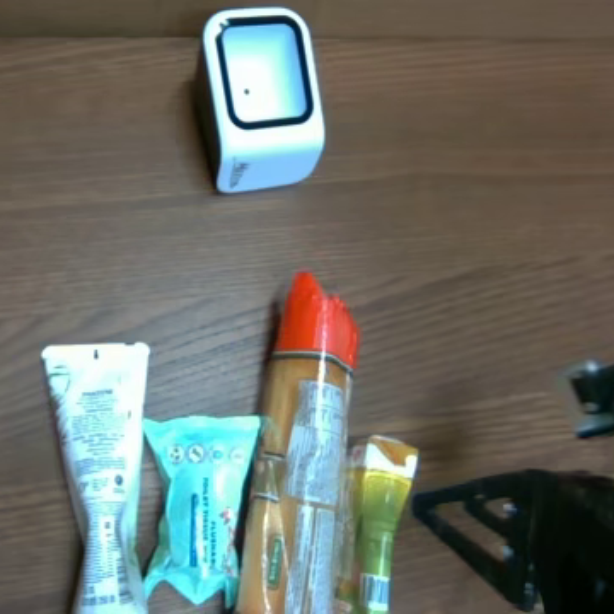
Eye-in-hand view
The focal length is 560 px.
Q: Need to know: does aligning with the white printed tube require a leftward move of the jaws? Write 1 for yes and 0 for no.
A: 1
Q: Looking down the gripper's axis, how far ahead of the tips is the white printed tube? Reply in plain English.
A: I'd say 0.267 metres.
